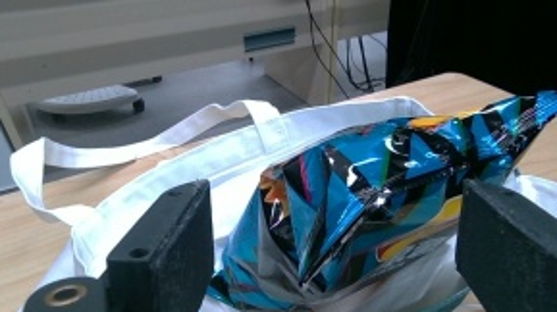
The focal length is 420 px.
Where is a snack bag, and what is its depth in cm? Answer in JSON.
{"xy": [353, 208], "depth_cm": 15.9}
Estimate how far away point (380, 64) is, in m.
1.91
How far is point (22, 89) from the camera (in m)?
1.21
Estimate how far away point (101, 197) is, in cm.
42.0
